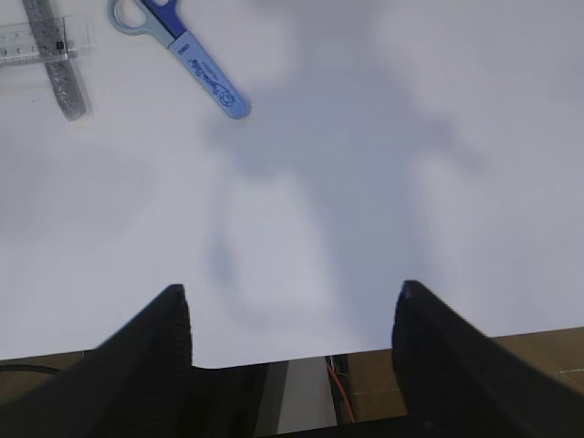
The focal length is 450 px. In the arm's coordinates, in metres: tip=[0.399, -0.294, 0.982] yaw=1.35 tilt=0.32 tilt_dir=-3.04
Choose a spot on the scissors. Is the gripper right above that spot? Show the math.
Scissors: at (162, 25)
Spot straight below the gripper: (312, 203)
Error right in the image ~ -0.104 m
Error up in the image ~ 0.123 m
Image right, in the arm's axes = (cos(yaw), sin(yaw)) = (cos(1.35), sin(1.35)) = (0.219, 0.976)
Image up, in the arm's axes = (-sin(yaw), cos(yaw)) = (-0.976, 0.219)
Move = error right * image right + error up * image up = -0.104 * (0.219, 0.976) + 0.123 * (-0.976, 0.219) = (-0.143, -0.075) m
New position = tip + move = (0.399, -0.294) + (-0.143, -0.075) = (0.256, -0.369) m
Length of the move = sqrt((-0.143)**2 + (-0.075)**2) = 0.161 m
Lined up (within 0.02 m)? 0.161 >= 0.02, so no
